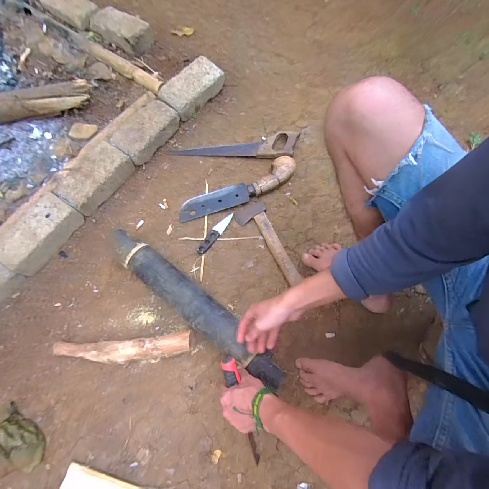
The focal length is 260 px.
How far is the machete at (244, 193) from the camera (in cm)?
77.0
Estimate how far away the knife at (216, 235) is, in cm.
73.3
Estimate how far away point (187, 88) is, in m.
0.82
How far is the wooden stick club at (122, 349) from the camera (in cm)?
62.7
